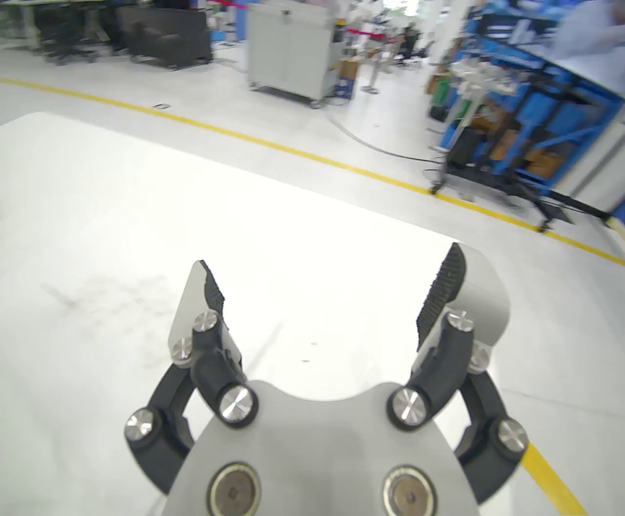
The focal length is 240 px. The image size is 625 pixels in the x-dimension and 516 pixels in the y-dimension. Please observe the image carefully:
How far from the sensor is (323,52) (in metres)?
2.34

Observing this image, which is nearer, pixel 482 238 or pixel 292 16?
pixel 482 238

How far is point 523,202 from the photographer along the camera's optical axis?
6.694 feet

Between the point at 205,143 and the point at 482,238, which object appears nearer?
the point at 482,238

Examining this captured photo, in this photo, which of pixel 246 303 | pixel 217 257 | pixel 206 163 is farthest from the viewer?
pixel 206 163

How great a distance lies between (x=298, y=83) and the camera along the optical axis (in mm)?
2576

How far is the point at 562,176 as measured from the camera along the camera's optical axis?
1.93m

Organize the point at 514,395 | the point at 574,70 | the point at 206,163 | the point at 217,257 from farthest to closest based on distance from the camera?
1. the point at 574,70
2. the point at 514,395
3. the point at 206,163
4. the point at 217,257

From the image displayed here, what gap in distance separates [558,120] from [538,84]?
0.42 meters

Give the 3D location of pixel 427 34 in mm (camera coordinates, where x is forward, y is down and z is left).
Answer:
(4661, -4294, -2113)

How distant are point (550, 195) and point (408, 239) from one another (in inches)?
102.11

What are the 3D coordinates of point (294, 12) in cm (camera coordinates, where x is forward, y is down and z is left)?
(216.6, -224.3, 30.4)

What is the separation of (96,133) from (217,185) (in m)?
0.30

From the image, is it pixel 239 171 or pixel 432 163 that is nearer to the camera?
pixel 239 171

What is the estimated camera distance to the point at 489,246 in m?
1.53

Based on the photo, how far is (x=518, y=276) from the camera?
1383 mm

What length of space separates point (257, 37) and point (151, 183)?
291.7 cm

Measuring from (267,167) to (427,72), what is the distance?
526.2cm

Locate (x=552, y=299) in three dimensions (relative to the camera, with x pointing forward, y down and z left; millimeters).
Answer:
(1304, 336, -1323)

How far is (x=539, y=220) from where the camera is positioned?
1874 millimetres

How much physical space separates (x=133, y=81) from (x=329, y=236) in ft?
11.44

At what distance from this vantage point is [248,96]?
2.61m

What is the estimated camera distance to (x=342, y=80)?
116.13 inches
